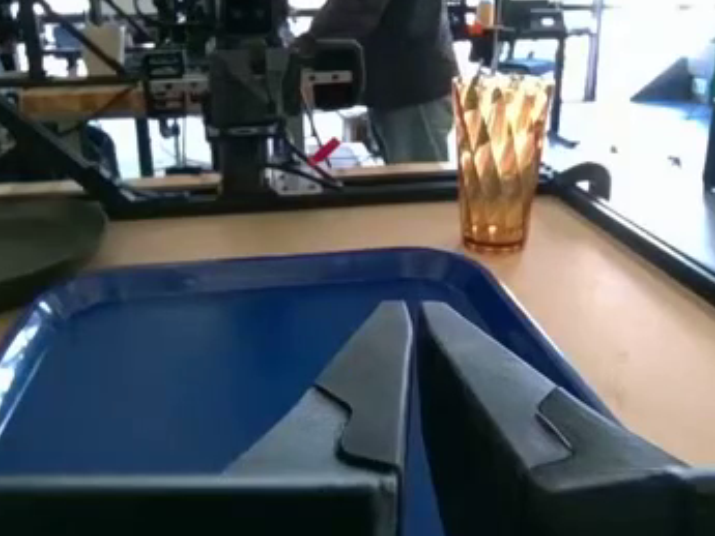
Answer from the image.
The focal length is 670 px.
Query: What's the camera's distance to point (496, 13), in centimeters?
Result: 431.2cm
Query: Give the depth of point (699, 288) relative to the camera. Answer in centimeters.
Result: 54.2cm
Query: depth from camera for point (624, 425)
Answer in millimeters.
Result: 389mm
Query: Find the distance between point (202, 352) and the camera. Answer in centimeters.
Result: 48.9cm
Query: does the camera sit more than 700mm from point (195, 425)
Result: no
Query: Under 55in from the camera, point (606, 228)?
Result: yes
